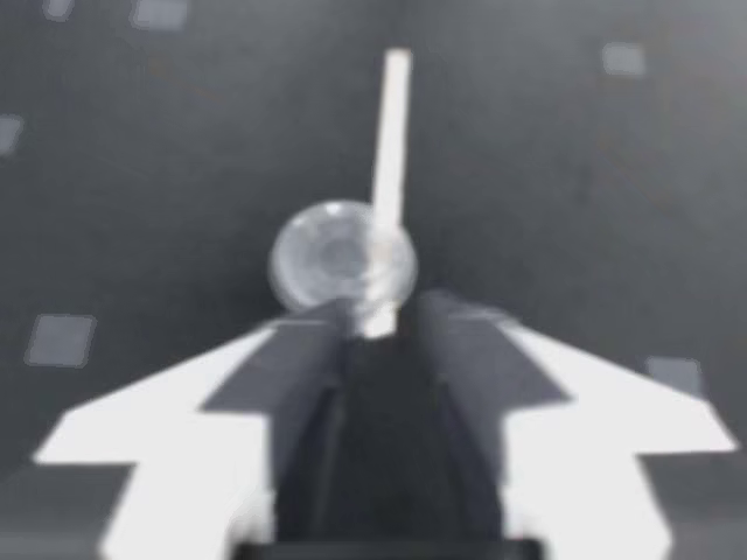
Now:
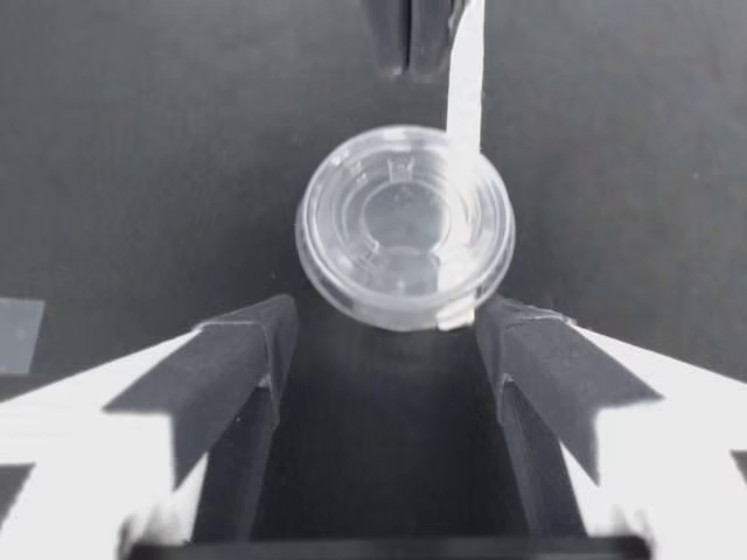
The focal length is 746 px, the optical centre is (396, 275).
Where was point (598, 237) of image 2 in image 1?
[477, 278]
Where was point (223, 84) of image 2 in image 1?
[218, 172]
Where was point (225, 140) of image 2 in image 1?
[220, 210]
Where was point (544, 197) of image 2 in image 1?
[441, 251]
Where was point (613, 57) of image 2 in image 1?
[492, 157]
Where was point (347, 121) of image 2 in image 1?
[305, 198]
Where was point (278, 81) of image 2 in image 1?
[257, 170]
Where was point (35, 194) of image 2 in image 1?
[85, 245]
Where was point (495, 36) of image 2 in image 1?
[410, 141]
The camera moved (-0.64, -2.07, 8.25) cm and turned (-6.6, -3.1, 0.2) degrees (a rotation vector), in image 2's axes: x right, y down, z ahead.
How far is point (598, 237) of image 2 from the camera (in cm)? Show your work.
Match in image 1: (477, 278)
Lens distortion: small
Without the rotation = (477, 278) rotated by (6.6, 3.1, -0.2) degrees = (519, 191)
Disparity in x = 519 - 598 = -79 px
Pixels from centre = 519 - 396 = 123 px
Depth = (focal length · move right - pixels from centre · move ahead) / disparity = (746 · (-0.64) - 123 · 8.25) / (-79) = (-477.44 - 1014.75) / (-79) = -1492.19 / (-79) = 18.9 cm
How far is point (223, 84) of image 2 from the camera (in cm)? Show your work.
Match in image 1: (218, 172)
Lens distortion: small
Without the rotation = (218, 172) rotated by (6.6, 3.1, -0.2) degrees = (256, 85)
Disparity in x = 256 - 223 = 33 px
Pixels from centre = 256 - 396 = -140 px
Depth = (focal length · move right - pixels from centre · move ahead) / disparity = (746 · (-0.64) - (-140) · 8.25) / 33 = (-477.44 - (-1155)) / 33 = 677.56 / 33 = 20.5 cm
